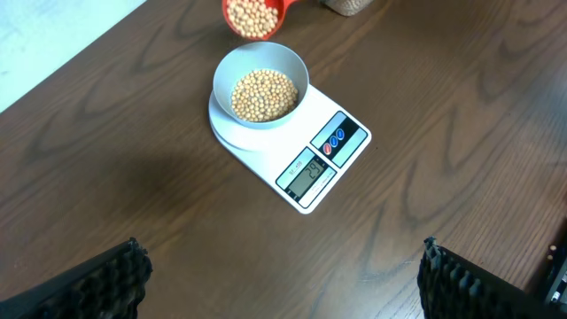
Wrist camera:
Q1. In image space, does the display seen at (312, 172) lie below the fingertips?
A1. No.

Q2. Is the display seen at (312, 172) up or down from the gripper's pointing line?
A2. In the gripper's frame, the vertical direction toward the display seen at (312, 172) is down.

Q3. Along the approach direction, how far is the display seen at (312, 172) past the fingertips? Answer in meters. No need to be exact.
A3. The approach depth from the fingertips to the display seen at (312, 172) is about 0.27 m.

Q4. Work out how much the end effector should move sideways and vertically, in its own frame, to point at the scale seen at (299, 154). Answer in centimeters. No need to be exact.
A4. To center the scale seen at (299, 154) on the tool axis, the gripper moves 2 cm right and 10 cm down.

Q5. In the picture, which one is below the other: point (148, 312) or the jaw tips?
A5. In the picture, point (148, 312) is below the jaw tips.

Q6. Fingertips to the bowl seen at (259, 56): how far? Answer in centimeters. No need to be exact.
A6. The bowl seen at (259, 56) lies roughly 35 cm from the fingertips.

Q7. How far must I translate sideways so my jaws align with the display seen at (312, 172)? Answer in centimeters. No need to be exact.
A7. The left-right offset of the display seen at (312, 172) with respect to the end effector is 4 cm right.

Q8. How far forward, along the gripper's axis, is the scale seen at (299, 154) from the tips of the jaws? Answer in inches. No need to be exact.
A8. The approach depth from the fingertips to the scale seen at (299, 154) is about 11 in.

